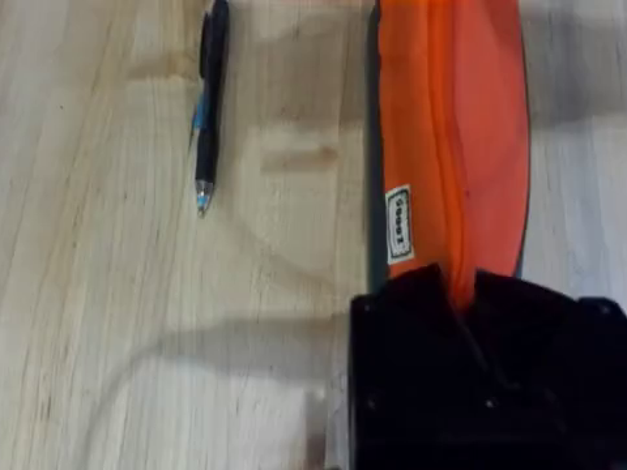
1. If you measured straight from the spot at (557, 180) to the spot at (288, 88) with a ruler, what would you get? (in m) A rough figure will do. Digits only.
0.18
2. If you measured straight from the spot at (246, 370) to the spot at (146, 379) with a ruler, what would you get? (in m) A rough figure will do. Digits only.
0.05
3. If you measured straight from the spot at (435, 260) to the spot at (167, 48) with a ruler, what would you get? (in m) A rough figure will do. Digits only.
0.24
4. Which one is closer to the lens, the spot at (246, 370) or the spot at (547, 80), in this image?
spot at (246, 370)
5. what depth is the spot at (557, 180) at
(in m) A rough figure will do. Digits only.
0.28
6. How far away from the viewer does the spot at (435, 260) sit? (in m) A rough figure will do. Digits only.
0.16
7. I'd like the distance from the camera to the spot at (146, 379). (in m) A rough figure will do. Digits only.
0.26
